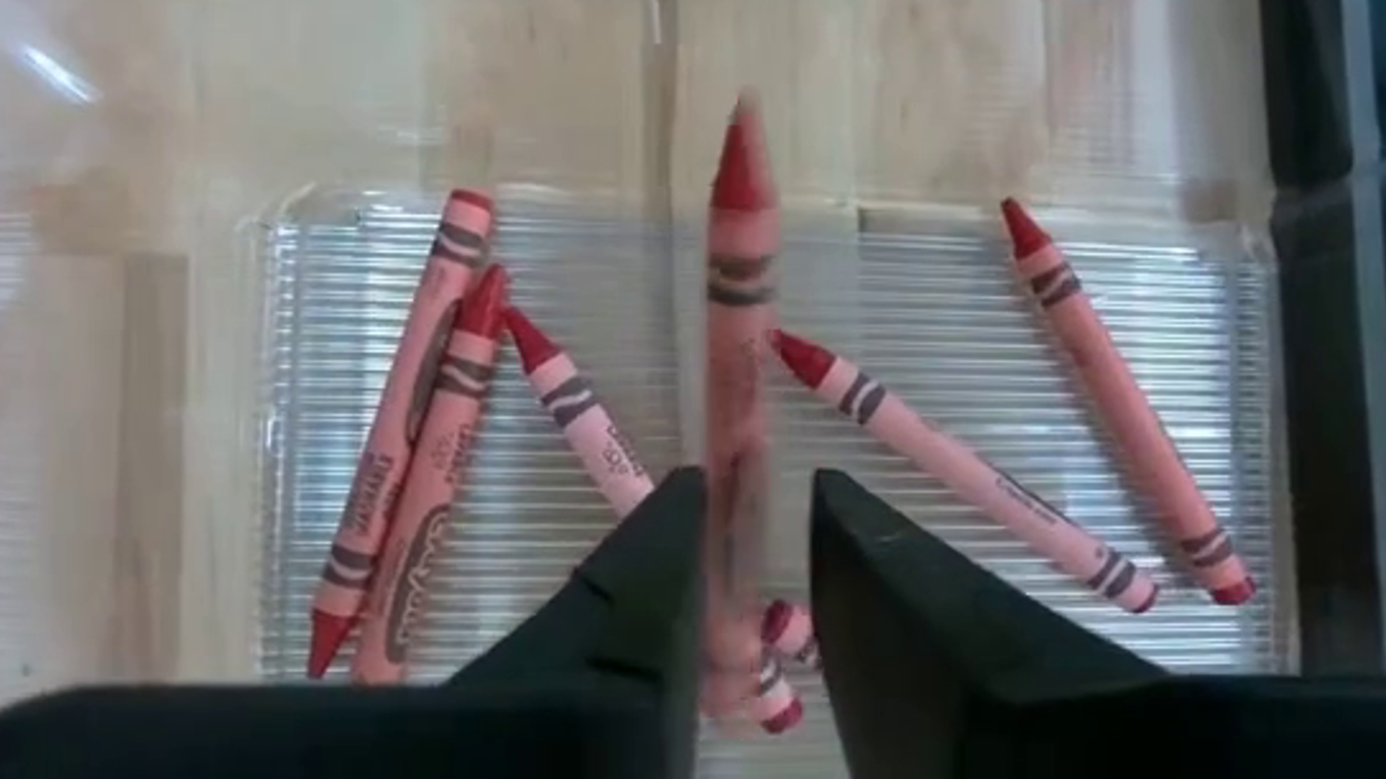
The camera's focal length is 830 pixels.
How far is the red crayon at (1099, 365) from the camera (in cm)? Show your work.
Actual size ≈ 9.4 cm
Opposite edges: (1004, 201), (1238, 603)
Apparent size = √((1238 − 1004)² + (603 − 201)²) = 465 px
Distance from the camera = focal length × actual size ÷ apparent size = 830 × 9.4 ÷ 465 = 16.8 cm
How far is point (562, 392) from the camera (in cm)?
15.4
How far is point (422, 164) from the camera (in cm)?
16.1
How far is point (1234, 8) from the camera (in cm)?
18.6
